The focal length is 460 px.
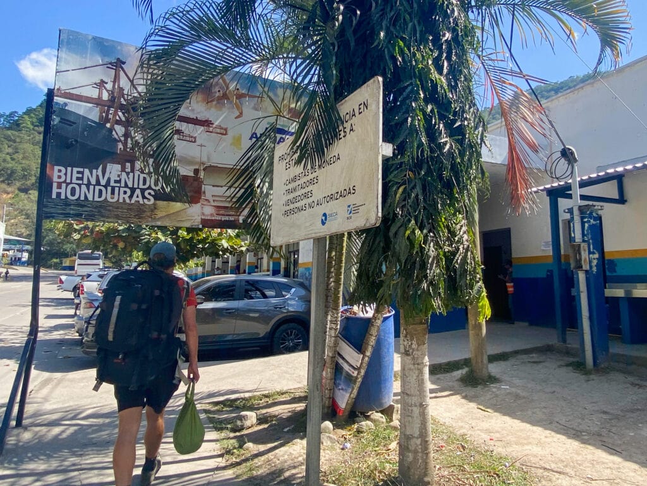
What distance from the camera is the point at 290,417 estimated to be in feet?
16.4

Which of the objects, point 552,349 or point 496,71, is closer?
point 496,71

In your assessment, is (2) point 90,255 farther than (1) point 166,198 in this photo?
Yes

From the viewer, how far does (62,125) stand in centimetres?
636

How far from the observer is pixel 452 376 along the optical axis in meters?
6.56

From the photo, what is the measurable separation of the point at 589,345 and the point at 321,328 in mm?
5055

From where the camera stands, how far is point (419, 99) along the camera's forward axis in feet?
9.57

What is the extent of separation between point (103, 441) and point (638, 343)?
796cm

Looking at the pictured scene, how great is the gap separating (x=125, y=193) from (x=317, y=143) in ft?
15.1

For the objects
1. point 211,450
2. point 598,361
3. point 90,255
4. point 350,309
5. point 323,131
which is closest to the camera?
point 323,131

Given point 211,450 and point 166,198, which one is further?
point 166,198

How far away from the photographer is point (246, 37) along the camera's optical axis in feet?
13.5

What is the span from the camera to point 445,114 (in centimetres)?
313

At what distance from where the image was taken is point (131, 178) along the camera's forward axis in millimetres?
6590

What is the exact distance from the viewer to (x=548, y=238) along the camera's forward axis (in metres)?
10.1

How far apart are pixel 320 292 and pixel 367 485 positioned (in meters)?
1.56

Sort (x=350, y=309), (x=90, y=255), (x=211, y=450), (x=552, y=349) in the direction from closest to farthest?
(x=211, y=450)
(x=350, y=309)
(x=552, y=349)
(x=90, y=255)

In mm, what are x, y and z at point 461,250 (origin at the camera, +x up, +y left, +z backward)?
(-53, -921, -3047)

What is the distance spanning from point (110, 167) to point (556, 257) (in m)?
7.33

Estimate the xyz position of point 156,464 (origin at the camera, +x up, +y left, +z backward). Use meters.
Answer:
(-1.72, 1.29, -3.54)

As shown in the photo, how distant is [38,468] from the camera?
3.85 meters

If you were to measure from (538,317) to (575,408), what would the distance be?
5.70m

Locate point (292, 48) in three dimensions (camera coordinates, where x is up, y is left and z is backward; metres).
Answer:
(1.47, 0.24, -3.46)
